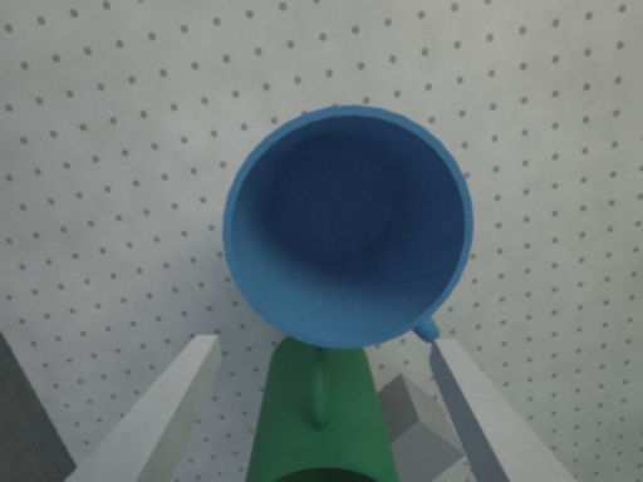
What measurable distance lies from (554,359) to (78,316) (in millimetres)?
377

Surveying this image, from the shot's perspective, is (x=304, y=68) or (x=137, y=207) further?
(x=137, y=207)

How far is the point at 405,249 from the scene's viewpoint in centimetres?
16.9

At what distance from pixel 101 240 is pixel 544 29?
319 mm

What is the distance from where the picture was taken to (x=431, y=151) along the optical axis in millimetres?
109

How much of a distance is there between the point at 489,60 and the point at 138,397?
355mm

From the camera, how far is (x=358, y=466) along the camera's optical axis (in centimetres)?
13.8

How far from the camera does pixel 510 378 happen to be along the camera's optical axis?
0.26m

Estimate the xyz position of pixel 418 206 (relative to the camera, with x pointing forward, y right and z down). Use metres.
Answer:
(0.162, 0.050, -0.018)

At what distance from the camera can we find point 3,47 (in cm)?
18.6

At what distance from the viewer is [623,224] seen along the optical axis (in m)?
0.23

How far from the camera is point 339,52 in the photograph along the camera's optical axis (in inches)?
7.52

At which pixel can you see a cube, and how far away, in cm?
(417, 432), 21.4 cm

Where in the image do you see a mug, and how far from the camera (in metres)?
[348, 227], 0.217 metres

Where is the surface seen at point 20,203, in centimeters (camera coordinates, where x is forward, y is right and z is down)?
(21.2, -20.3, -2.5)

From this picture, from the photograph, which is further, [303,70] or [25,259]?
[25,259]

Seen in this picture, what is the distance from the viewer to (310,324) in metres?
0.13
